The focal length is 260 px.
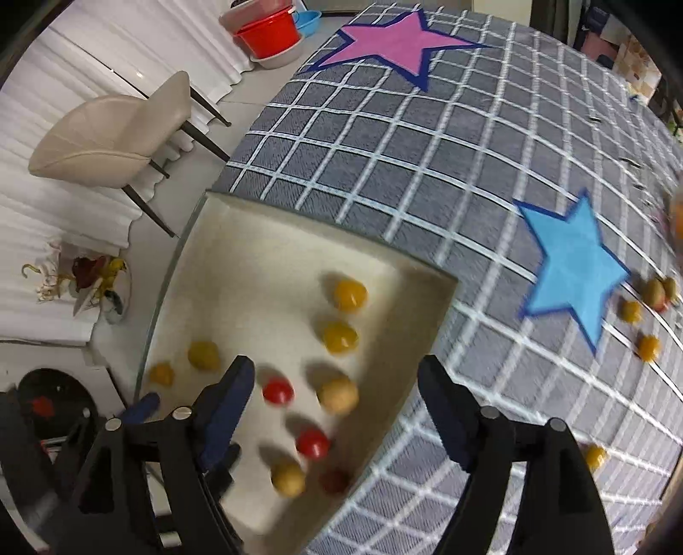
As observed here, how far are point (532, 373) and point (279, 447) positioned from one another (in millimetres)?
192

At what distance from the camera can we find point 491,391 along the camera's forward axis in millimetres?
142

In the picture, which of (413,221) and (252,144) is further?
(252,144)

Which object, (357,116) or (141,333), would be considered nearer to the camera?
(357,116)

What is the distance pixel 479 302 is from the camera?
15.4 centimetres

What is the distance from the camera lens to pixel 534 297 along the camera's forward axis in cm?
14.2

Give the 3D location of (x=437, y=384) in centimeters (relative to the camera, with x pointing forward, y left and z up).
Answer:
(8.7, -3.7, -3.4)

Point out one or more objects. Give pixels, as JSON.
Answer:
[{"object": "blue star", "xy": [572, 261]}]

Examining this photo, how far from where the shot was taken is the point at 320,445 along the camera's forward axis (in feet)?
0.493

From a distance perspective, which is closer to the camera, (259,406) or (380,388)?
(380,388)

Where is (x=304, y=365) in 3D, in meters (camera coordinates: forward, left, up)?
(0.178, 0.022, -0.052)

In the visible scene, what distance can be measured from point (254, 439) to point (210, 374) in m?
0.067

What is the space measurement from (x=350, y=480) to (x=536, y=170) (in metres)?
0.275

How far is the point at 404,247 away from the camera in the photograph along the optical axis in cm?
17.4

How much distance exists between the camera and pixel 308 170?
20.7cm

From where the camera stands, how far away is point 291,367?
0.180 m

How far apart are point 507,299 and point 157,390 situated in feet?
1.057

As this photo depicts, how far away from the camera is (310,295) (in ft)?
0.608
